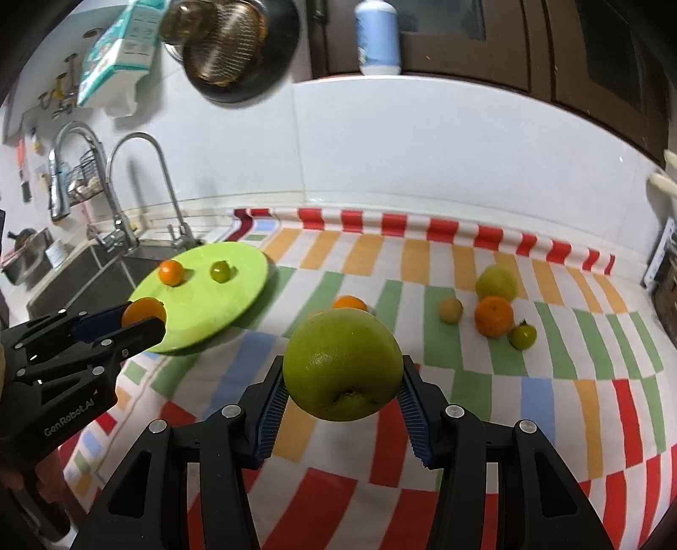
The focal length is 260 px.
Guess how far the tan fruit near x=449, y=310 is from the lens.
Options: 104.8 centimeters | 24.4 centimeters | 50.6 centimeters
24.4 centimeters
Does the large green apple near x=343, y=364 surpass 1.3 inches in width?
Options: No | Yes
Yes
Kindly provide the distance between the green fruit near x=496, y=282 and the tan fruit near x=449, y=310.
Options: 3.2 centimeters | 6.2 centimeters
6.2 centimeters
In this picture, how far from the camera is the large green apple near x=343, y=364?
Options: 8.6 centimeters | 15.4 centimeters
8.6 centimeters
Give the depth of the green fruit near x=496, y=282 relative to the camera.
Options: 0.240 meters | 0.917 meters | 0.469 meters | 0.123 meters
0.240 meters
